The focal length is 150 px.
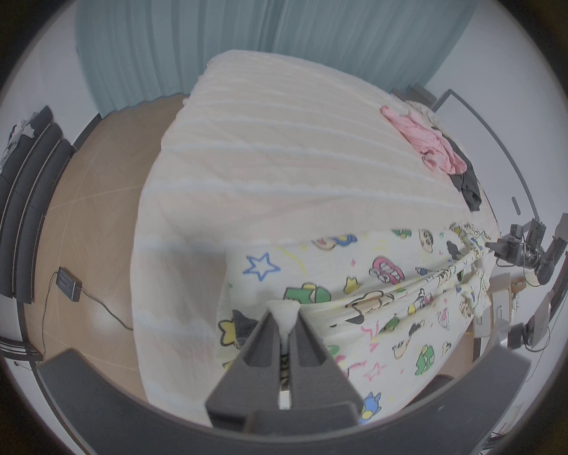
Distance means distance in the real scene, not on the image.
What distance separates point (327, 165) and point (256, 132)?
0.412ft

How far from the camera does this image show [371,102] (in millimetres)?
474

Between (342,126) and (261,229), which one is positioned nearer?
(261,229)

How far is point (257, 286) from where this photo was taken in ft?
0.347

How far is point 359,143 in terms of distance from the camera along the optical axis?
277 millimetres

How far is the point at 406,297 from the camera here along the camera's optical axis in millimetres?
128

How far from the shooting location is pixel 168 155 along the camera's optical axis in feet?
0.584

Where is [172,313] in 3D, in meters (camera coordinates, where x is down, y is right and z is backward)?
(0.077, -0.099, -0.108)

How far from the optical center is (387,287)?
0.130 metres

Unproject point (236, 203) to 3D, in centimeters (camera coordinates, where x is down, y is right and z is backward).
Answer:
(-2.7, -5.1, -16.3)

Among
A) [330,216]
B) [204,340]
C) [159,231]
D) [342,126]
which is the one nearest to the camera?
[204,340]

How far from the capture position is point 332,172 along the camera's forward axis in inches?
8.44

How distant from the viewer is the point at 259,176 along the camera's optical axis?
18.4 cm

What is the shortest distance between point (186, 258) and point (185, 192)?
0.077 m

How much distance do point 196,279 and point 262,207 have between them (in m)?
0.099

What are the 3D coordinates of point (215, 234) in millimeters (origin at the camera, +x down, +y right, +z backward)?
(7, -67, -145)

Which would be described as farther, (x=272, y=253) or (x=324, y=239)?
(x=324, y=239)

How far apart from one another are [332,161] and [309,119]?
129 mm

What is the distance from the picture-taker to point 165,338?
0.320 feet

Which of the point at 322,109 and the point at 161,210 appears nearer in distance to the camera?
the point at 161,210

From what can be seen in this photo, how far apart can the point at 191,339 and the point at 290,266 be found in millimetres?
109

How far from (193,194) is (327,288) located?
0.169 meters

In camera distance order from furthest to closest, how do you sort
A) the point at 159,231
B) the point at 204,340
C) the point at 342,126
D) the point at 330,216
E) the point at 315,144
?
1. the point at 342,126
2. the point at 315,144
3. the point at 330,216
4. the point at 159,231
5. the point at 204,340
